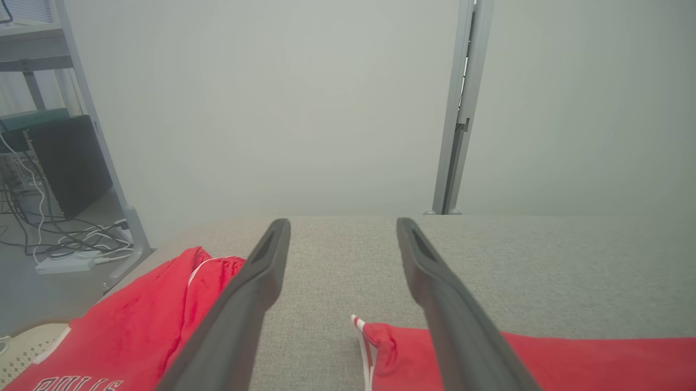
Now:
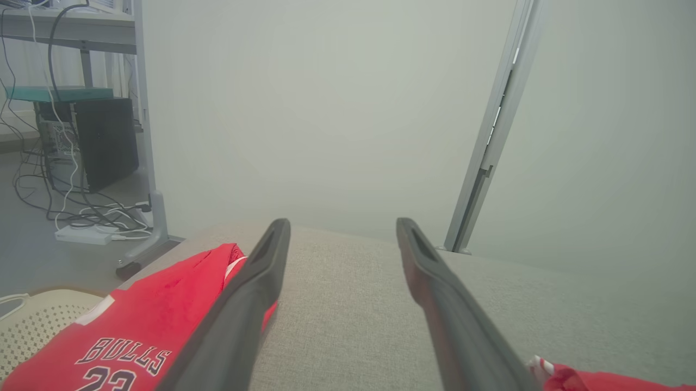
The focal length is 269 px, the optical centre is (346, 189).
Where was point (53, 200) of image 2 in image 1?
[29, 234]
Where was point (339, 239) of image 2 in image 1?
[317, 222]
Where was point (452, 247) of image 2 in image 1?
[441, 210]
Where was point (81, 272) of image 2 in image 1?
[69, 302]
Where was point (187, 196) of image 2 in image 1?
[161, 205]
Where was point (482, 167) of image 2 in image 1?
[458, 122]
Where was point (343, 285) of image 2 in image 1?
[323, 271]
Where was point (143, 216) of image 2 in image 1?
[124, 234]
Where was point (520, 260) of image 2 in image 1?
[511, 212]
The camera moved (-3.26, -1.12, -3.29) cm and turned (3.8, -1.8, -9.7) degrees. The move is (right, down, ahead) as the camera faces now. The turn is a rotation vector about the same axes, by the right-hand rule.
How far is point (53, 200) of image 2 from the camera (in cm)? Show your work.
Same point in image 1: (29, 234)
Lens distortion: too large to triangulate
Estimated depth ~ 124.0 cm
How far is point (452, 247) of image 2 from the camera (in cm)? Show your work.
Same point in image 1: (441, 210)
Lens distortion: small
Without the rotation = (441, 210) rotated by (-3.8, 1.8, 9.7) degrees = (445, 245)
Shift in x = 445 - 452 = -7 px, too small to triangulate
Estimated depth ~ 78.1 cm
